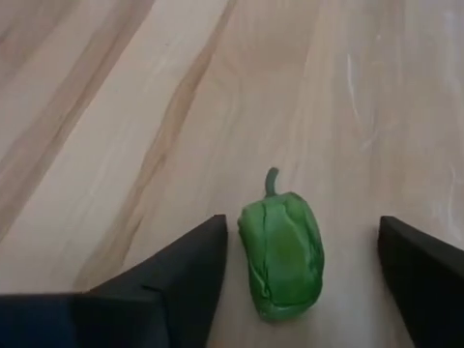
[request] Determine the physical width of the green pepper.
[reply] 2.2 centimeters.
